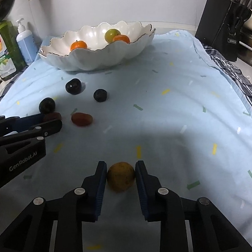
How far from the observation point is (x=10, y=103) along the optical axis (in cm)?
23.6

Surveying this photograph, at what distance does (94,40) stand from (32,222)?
0.466 metres

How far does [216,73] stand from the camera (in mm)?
240

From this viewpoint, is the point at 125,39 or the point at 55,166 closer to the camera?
the point at 55,166

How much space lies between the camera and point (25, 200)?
0.114 metres

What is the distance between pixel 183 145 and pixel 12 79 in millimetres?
465

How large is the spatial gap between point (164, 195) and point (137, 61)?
283 millimetres

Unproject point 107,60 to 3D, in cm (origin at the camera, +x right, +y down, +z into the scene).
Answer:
(-3.3, -11.9, 23.4)

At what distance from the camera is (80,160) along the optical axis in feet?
0.485

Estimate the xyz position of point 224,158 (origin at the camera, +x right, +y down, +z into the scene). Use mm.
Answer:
(119, 39, 133)

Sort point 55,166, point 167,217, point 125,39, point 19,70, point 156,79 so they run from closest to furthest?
point 167,217, point 55,166, point 156,79, point 125,39, point 19,70

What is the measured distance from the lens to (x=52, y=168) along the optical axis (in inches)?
5.58

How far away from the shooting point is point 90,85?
0.786 ft

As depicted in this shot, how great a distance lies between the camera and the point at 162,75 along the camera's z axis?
0.798 feet

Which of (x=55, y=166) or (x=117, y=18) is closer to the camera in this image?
(x=55, y=166)

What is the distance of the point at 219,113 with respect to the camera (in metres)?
0.177

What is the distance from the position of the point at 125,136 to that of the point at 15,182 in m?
0.160
